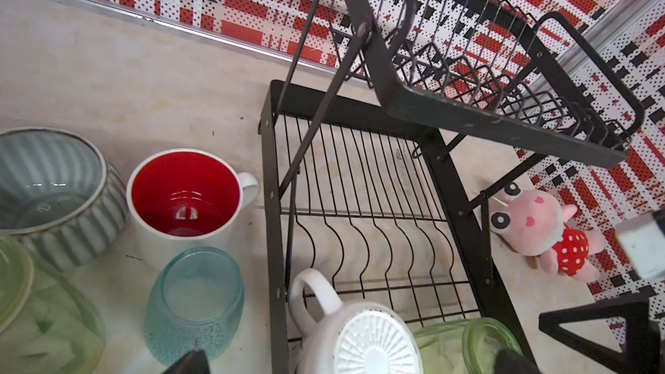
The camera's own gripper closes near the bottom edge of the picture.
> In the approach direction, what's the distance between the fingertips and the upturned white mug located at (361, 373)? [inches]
Around 2.9 in to go.
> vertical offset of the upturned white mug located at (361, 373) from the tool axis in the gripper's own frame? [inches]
Move the gripper 4.3 in down.
